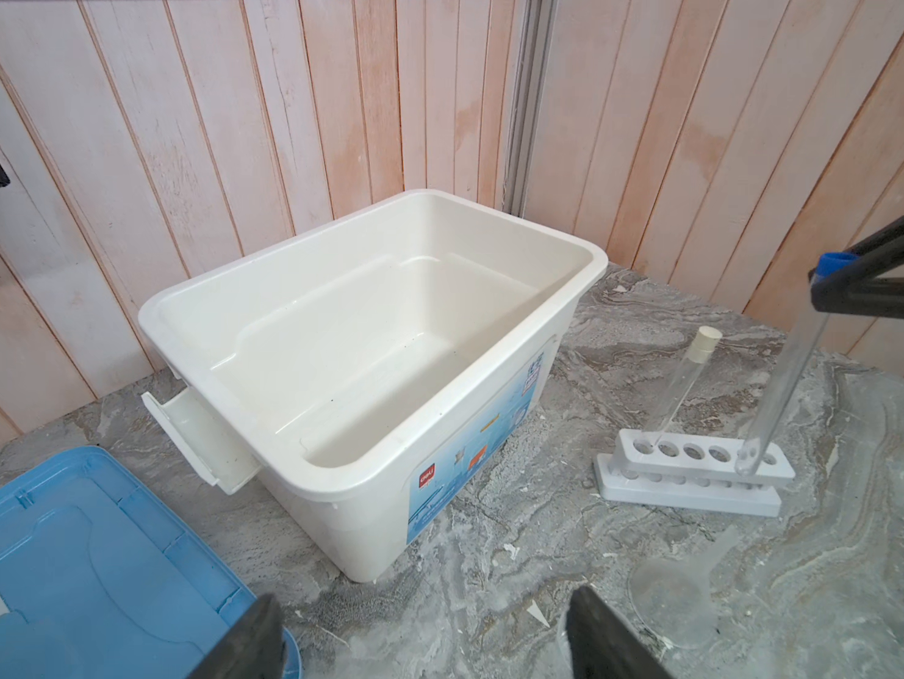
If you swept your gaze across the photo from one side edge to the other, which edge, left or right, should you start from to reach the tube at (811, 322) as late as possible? left
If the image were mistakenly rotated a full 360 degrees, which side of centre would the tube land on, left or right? right
